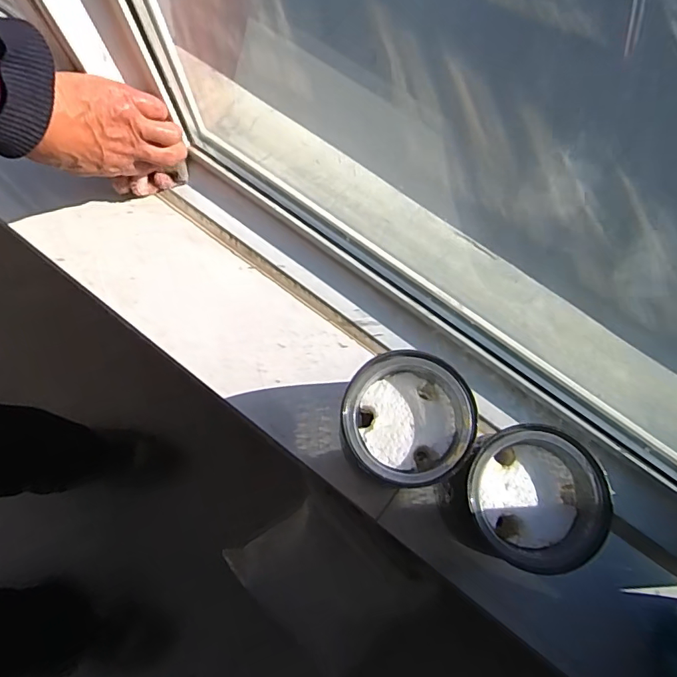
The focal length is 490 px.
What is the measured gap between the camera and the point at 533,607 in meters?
0.439

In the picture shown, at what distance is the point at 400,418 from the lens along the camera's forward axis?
39.4 centimetres

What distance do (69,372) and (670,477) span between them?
3.620 ft

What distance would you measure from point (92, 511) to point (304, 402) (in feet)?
2.538

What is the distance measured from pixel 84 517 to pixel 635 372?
40.69 inches

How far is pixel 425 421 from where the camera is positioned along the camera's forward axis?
39.0cm

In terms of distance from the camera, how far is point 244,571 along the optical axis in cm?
92.4

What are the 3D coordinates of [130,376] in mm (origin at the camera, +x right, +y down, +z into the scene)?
(-461, 83, 1083)

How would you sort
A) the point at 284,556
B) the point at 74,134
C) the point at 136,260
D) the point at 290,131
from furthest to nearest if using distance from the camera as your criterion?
1. the point at 284,556
2. the point at 290,131
3. the point at 136,260
4. the point at 74,134

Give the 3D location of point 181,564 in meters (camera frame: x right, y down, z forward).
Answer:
(-0.301, 0.432, 0.937)

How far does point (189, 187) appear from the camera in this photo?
0.555 m

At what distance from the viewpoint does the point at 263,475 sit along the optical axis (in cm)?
105.4

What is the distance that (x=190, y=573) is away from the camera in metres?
0.921

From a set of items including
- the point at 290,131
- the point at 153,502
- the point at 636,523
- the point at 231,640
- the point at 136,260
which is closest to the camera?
the point at 636,523

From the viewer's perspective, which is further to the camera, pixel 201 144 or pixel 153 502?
pixel 153 502

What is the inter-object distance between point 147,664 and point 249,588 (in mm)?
196

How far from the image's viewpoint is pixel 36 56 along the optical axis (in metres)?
0.359

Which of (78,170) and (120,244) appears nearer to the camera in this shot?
(78,170)

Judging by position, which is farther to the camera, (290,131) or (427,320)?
(290,131)

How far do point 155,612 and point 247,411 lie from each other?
611 mm

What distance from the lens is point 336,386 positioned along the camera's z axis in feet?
1.637

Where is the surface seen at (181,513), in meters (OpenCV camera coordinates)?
(-0.327, 0.364, 1.021)

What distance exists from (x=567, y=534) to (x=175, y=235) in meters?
0.479
